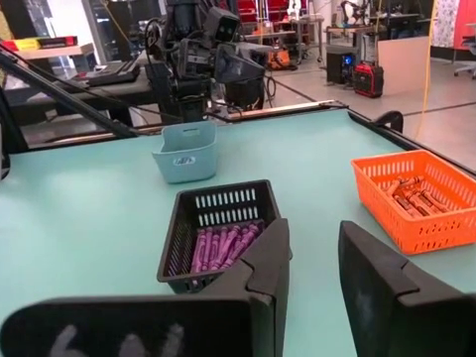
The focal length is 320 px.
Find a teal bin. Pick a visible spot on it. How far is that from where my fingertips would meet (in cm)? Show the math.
Where the fingertips would meet: at (314, 234), depth: about 10.9 cm
Teal bin: at (185, 158), depth: about 51.7 cm
Forward = object depth - fingertip depth = 51.7 - 10.9 = 40.8 cm
Right of the fingertips: about -16.7 cm
Down from the fingertips: about -5.3 cm
Straight-line distance = sqrt(forward^2 + right^2 + down^2) = sqrt(40.8^2 + (-16.7)^2 + (-5.3)^2) = 44.4 cm
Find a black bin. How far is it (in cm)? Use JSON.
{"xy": [234, 203], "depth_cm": 40.3}
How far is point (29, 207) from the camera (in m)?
0.49
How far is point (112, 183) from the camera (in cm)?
54.7
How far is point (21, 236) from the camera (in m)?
0.42
